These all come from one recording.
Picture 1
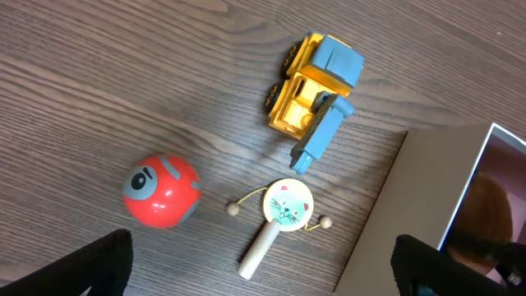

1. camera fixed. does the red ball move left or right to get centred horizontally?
right
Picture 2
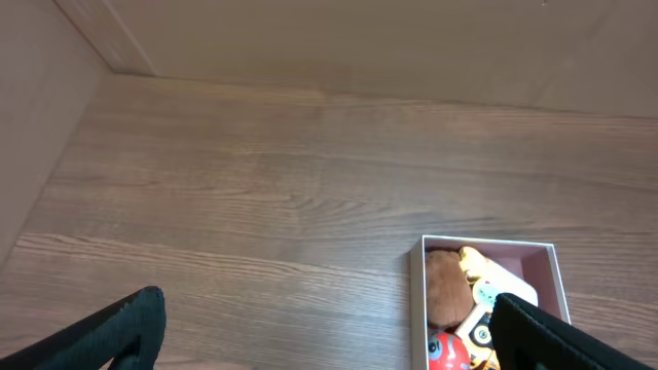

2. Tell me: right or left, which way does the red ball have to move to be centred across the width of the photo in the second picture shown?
left
